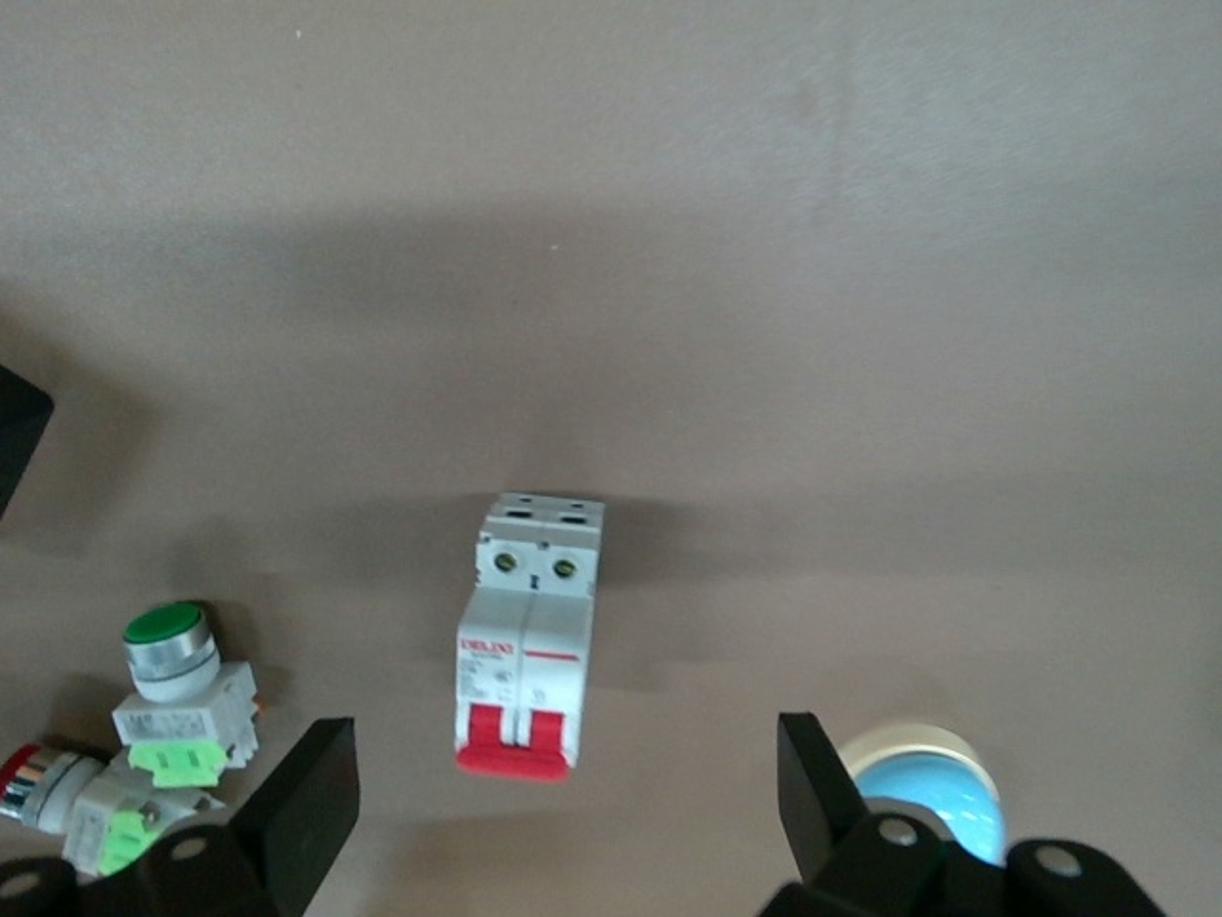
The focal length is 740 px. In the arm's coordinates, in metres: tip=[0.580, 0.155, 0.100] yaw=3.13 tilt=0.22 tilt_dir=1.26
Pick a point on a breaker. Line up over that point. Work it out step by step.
Breaker: pixel (527, 621)
Going straight down, the gripper lands at: (590, 591)
Offset right in the picture: about -0.017 m
Offset up in the picture: about -0.003 m
Picture right, in the arm's axes = (cos(yaw), sin(yaw)) = (cos(3.13), sin(3.13)) = (-1.000, 0.012)
Picture up, in the arm's axes = (-sin(yaw), cos(yaw)) = (-0.012, -1.000)
Move = offset right * picture right + offset up * picture up = -0.017 * (-1.000, 0.012) + (-0.003) * (-0.012, -1.000) = (0.017, 0.003) m
New position = tip + move = (0.580, 0.155) + (0.017, 0.003) = (0.597, 0.158) m
Distance to move = sqrt(0.017^2 + 0.003^2) = 0.017 m
Lined up to begin with (within 0.02 m)? 0.017 < 0.02, so yes
